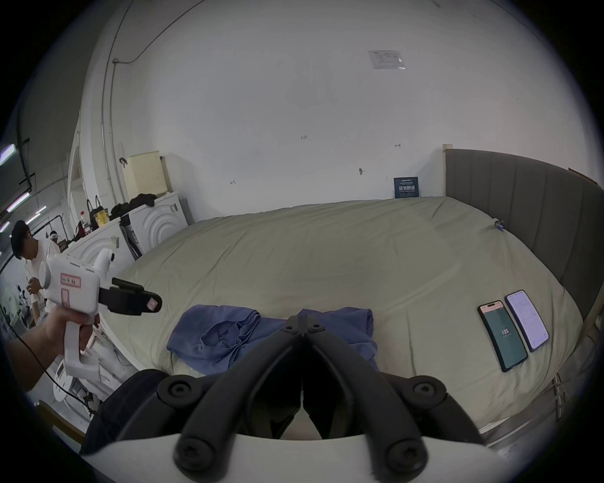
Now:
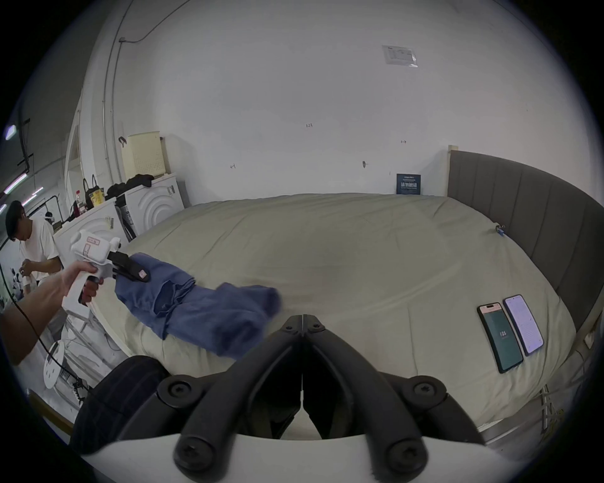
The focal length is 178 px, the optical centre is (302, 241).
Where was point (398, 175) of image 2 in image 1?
[395, 179]
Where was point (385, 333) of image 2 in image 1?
[384, 338]
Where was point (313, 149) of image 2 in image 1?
[310, 160]
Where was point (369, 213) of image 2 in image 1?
[368, 220]
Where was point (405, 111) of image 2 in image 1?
[396, 115]
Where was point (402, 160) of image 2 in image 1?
[397, 164]
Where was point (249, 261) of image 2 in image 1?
[252, 275]
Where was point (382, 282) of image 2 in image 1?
[380, 288]
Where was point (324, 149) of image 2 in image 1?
[320, 159]
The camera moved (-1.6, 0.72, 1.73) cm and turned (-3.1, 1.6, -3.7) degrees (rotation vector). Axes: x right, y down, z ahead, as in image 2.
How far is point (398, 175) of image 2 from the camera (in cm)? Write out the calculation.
Match in image 1: (395, 179)
Lens distortion: too large to triangulate
Estimated depth ≈ 103.5 cm
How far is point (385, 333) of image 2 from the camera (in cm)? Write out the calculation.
Match in image 1: (384, 338)
Lens distortion: too large to triangulate
Estimated depth ≈ 26.8 cm
